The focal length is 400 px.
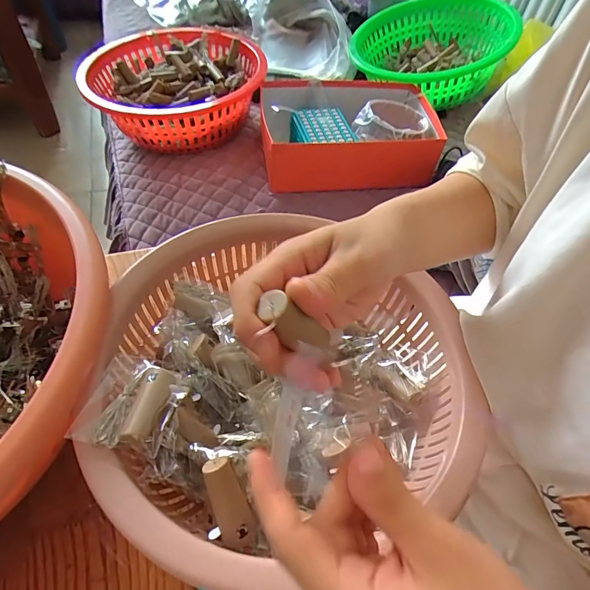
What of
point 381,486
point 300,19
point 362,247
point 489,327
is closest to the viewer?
point 381,486

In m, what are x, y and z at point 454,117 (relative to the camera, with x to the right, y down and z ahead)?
(0.374, -0.416, 0.934)

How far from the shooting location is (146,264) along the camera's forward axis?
330mm

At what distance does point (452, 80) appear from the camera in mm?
776

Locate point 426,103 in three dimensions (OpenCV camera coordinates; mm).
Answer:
(248, -361, 751)

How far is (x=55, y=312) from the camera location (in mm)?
350

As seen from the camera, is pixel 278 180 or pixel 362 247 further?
pixel 278 180

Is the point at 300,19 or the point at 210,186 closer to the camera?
the point at 210,186

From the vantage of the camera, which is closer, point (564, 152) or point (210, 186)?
point (564, 152)

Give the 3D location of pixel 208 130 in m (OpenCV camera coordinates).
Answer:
(-0.153, -0.290, 0.702)

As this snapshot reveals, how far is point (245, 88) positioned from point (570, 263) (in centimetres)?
60.9

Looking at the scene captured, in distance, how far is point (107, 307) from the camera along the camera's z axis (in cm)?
29.7

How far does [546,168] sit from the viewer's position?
0.250m

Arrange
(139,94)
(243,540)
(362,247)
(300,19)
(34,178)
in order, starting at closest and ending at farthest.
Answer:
(362,247)
(243,540)
(34,178)
(139,94)
(300,19)

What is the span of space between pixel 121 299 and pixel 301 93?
0.589m

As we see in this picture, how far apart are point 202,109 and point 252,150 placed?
137 millimetres

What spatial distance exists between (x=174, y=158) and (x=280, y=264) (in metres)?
0.620

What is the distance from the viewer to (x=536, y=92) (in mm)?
243

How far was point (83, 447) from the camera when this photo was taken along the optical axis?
237 millimetres

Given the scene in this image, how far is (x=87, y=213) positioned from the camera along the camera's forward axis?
1.283 meters

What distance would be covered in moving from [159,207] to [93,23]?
5.716 ft

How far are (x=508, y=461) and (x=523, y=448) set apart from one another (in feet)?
0.132

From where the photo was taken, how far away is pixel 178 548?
0.697 feet
